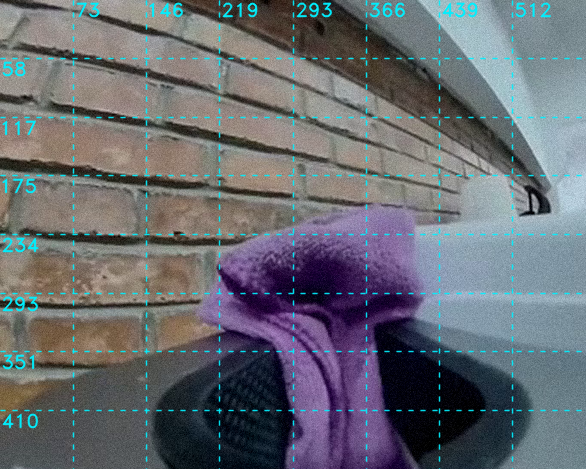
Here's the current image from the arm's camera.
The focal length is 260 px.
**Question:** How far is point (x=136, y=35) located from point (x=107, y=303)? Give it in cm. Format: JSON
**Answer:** {"value_cm": 28.4}

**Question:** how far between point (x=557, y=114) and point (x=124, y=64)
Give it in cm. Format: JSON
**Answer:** {"value_cm": 342.2}

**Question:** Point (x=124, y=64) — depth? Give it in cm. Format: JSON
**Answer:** {"value_cm": 22.2}

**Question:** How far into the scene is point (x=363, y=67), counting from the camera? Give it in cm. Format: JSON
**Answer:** {"value_cm": 43.2}

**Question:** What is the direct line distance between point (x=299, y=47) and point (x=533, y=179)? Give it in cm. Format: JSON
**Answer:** {"value_cm": 233.9}

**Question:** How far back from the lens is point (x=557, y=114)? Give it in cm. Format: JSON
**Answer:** {"value_cm": 168.6}

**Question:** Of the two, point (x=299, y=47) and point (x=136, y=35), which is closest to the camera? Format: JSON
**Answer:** {"value": "point (x=136, y=35)"}

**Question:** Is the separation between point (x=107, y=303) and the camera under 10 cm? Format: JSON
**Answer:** {"value": false}

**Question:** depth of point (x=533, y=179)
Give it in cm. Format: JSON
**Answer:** {"value_cm": 158.5}

